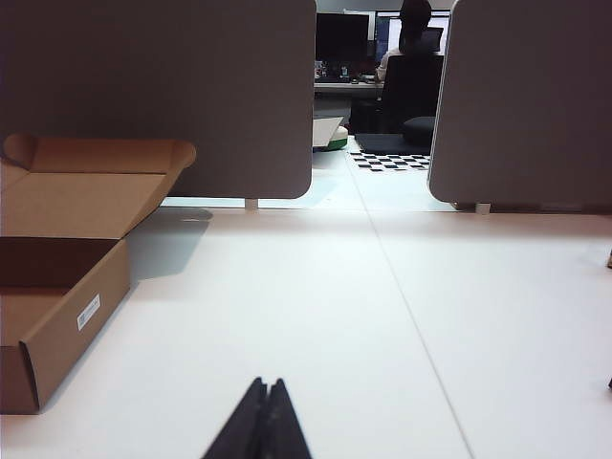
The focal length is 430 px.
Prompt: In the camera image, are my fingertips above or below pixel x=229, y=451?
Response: above

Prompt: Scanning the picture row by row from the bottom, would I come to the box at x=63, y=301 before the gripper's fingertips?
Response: no

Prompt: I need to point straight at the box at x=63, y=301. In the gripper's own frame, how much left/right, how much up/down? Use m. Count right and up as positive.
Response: [-0.193, -0.151]

